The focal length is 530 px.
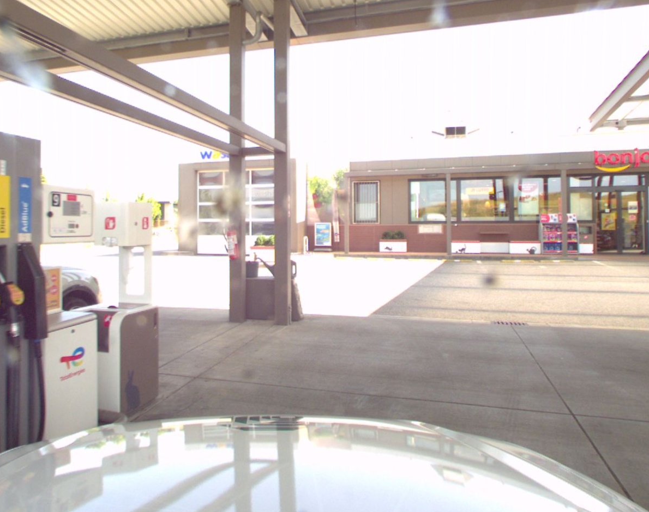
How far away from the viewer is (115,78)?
11.8 ft

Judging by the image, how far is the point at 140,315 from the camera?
162 inches

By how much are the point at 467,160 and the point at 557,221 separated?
376 cm

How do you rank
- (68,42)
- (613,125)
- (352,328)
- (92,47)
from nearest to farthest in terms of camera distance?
1. (68,42)
2. (92,47)
3. (352,328)
4. (613,125)

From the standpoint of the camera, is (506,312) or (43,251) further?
(506,312)

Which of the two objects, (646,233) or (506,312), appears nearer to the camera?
(506,312)

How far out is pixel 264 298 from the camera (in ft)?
26.5

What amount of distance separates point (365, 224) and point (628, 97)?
31.4 feet

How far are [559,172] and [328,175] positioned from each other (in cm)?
848

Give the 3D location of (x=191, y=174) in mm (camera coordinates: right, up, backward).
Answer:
(-5677, 3387, -21487)

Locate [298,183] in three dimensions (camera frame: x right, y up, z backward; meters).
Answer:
(-1.13, 2.82, -20.71)

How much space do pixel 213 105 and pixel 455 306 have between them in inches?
235

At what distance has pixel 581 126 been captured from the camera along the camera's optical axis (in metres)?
20.0

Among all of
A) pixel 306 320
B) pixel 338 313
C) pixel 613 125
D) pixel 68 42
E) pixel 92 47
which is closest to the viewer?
pixel 68 42

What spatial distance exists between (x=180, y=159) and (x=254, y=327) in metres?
15.6

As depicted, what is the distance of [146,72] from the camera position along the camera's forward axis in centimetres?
376

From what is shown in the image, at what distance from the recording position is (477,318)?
8399 mm

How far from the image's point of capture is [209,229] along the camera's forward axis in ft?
80.4

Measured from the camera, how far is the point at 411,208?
2152 centimetres

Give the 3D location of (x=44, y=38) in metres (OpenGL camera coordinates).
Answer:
(-1.62, 1.24, -2.77)

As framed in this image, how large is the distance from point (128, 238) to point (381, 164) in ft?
60.2

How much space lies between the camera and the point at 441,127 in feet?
77.1

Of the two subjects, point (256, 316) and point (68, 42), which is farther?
point (256, 316)
